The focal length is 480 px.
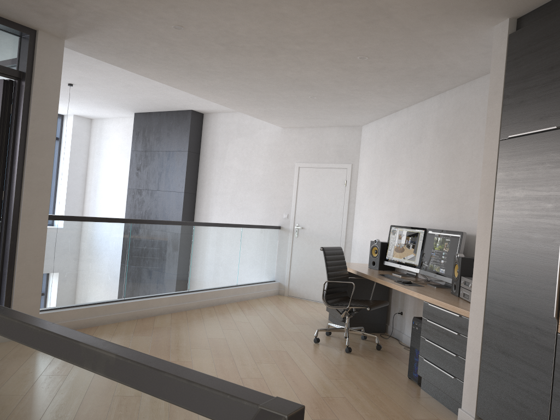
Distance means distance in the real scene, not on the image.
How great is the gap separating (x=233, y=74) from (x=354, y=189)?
2898 millimetres

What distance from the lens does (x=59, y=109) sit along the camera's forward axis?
980cm

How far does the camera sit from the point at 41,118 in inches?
169

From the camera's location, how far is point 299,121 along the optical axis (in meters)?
7.22

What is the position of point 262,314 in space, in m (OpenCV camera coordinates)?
(-0.23, 1.33, 6.17)

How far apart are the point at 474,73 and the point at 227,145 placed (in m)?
4.98

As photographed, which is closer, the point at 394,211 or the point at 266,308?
the point at 394,211

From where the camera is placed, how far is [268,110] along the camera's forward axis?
21.9ft

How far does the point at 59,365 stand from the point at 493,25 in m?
3.35

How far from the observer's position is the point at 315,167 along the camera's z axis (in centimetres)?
755

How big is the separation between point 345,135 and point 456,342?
4423 mm

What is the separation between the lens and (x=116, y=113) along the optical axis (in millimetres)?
9655

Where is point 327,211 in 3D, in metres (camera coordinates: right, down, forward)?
(0.73, 0.02, 7.41)

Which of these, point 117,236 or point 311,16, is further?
point 117,236

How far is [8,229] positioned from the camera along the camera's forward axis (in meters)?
4.18

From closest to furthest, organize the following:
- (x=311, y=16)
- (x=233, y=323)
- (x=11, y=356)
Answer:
(x=11, y=356), (x=311, y=16), (x=233, y=323)

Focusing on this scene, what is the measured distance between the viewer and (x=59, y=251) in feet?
15.2

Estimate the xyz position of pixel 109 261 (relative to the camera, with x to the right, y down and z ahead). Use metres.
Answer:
(-1.80, 0.54, 5.11)

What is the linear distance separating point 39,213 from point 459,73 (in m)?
3.96

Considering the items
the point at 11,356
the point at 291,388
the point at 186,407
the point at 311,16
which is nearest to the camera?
the point at 186,407

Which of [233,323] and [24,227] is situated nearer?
[24,227]

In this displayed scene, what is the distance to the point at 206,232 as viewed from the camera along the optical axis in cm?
637

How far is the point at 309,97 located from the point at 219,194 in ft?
11.1
